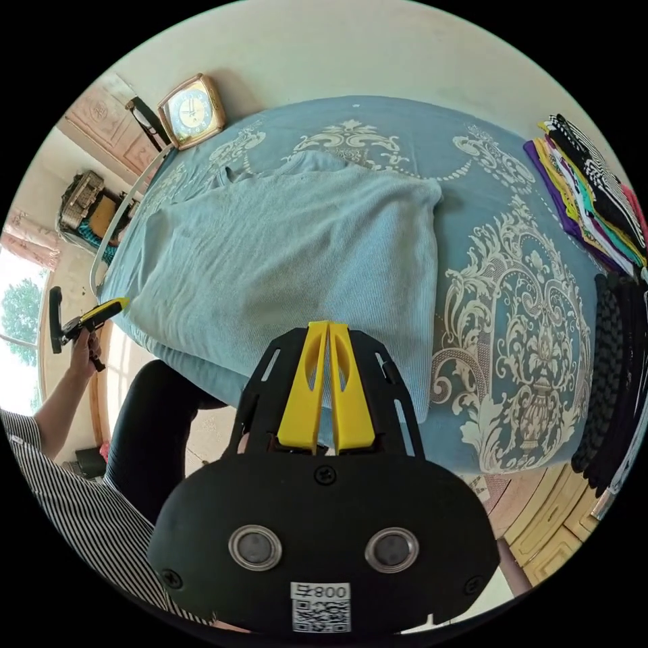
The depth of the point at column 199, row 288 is 11.2 inches.
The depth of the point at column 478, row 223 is 8.9 inches.
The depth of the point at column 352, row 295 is 9.2 inches.
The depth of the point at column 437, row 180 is 10.0 inches.
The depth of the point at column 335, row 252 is 9.8 inches.
